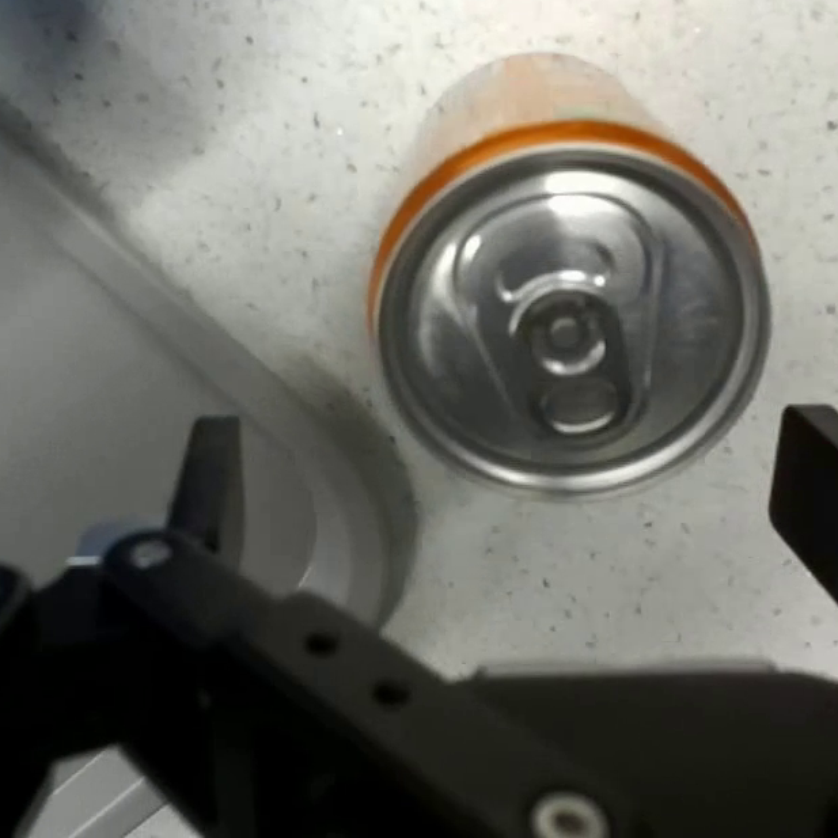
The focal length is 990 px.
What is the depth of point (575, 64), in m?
0.209
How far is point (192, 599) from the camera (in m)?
0.101
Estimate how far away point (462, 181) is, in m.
0.132
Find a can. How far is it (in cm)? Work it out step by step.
Pixel: (569, 313)
Edges: (417, 437), (689, 153)
Apparent size = sqrt((689 - 417)**2 + (437 - 153)**2) = 393 px
Actual size ~ 5.5 cm
Distance from the camera = focal length * actual size / apparent size = 990 * 5.5 / 393 = 13.9 cm
